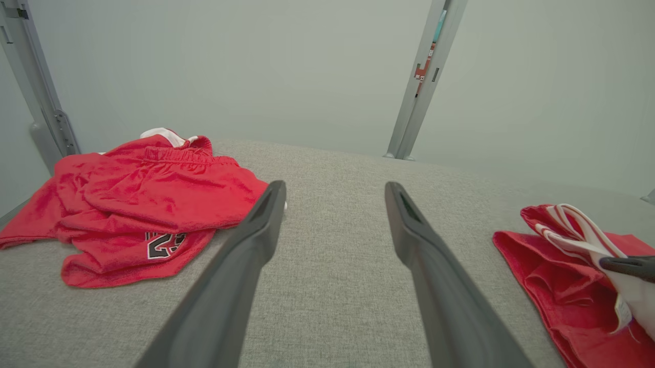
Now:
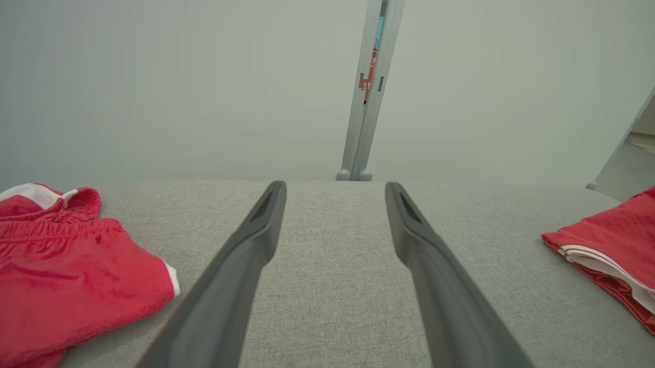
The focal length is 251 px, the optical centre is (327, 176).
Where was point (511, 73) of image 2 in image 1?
[569, 74]
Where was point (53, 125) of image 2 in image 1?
[151, 90]
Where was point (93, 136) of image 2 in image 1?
[181, 102]
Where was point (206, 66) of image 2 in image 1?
[281, 49]
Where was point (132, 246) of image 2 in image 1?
[252, 174]
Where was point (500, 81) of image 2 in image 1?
[556, 81]
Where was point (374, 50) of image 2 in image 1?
[433, 43]
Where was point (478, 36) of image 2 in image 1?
[538, 35]
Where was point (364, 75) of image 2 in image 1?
[421, 66]
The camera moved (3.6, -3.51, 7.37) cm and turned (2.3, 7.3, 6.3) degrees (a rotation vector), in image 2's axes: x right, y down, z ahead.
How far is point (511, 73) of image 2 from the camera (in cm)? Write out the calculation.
Match in image 1: (569, 74)
Lens distortion: too large to triangulate
Depth ≈ 65.6 cm
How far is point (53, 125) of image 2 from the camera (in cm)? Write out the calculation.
Match in image 1: (151, 90)
Lens distortion: too large to triangulate
Depth ≈ 53.1 cm
